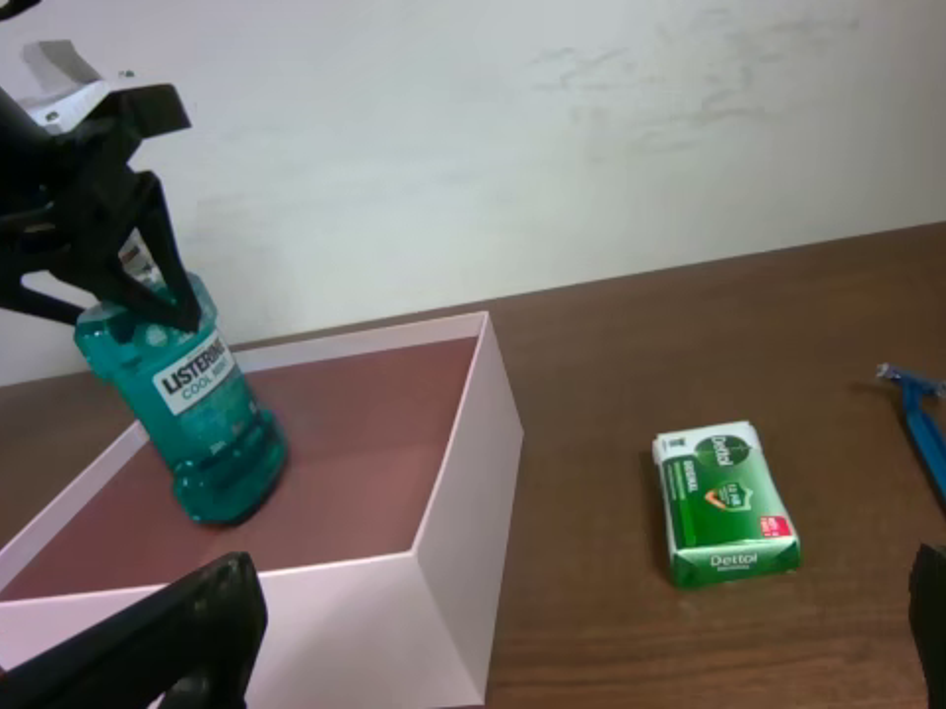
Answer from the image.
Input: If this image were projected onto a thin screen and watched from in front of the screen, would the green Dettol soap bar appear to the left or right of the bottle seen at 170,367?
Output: right
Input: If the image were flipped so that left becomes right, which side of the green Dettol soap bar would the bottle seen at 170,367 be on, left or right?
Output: right
